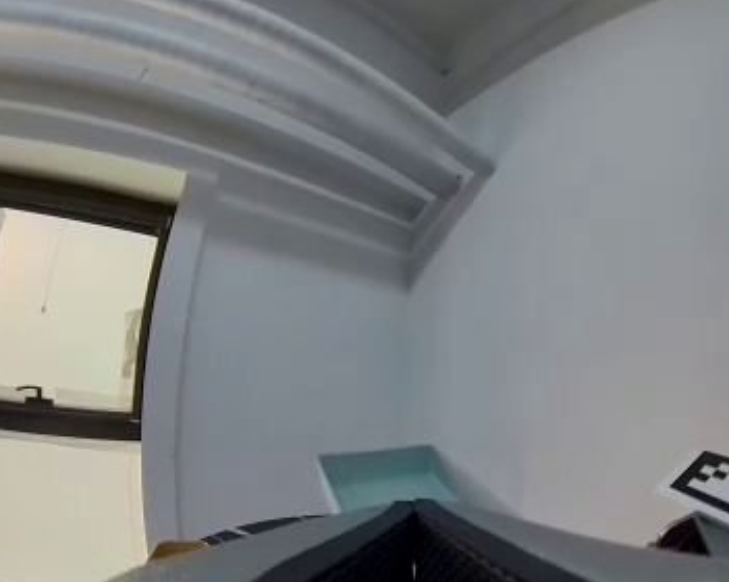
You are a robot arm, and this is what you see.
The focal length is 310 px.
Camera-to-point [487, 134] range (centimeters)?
138.0
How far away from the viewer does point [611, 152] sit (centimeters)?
82.8
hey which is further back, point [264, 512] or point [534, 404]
point [264, 512]
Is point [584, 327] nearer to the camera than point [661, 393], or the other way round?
point [661, 393]
